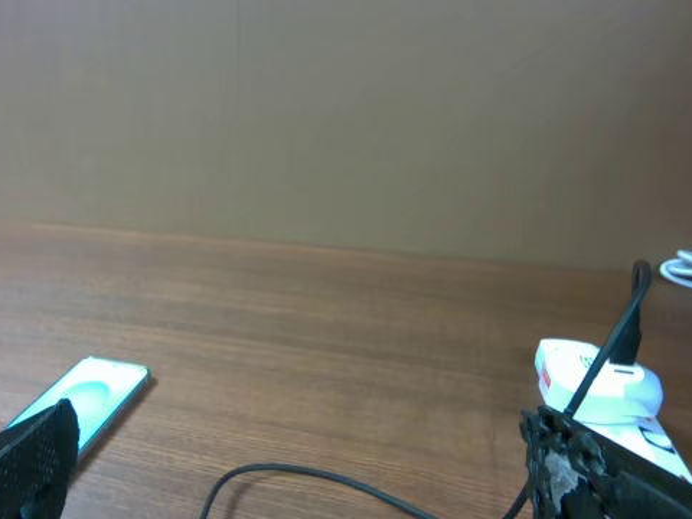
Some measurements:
**Question:** how far is the white plug in front of gripper along the direction its pointing
[mm]
**Answer:** Roughly 167 mm.

**Question:** Fingertips to the phone at (101, 384): how far? [mm]
**Answer:** Roughly 329 mm.

